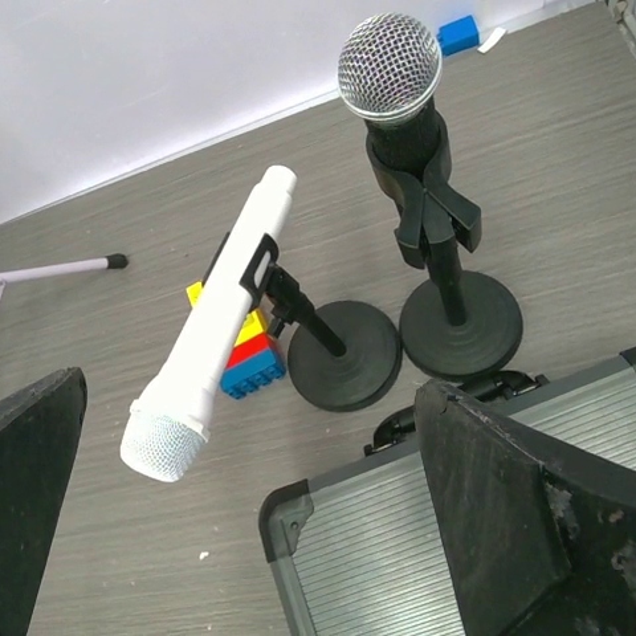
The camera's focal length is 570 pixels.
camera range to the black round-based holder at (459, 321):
51.5 cm.
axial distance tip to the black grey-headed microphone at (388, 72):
18.8 cm.
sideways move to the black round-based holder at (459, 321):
18.4 cm right.
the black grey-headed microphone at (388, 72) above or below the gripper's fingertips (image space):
Above.
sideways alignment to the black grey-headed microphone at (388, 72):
6.6 cm right.
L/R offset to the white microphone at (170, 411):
4.6 cm left.
